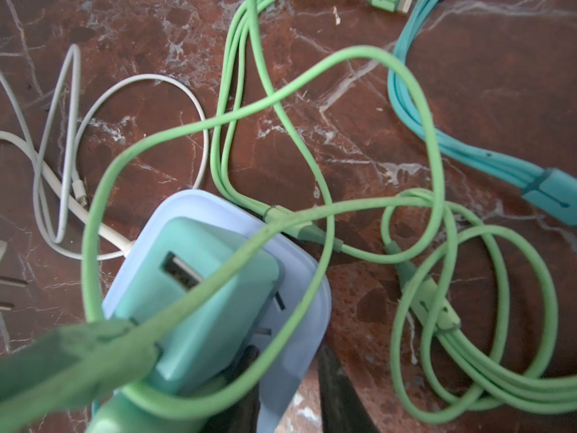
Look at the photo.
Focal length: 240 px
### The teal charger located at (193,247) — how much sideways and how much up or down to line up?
22 mm to the left; 54 mm up

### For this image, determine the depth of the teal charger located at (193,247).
about 61 mm

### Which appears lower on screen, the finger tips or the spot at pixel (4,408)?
the spot at pixel (4,408)

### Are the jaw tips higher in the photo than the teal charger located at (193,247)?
no

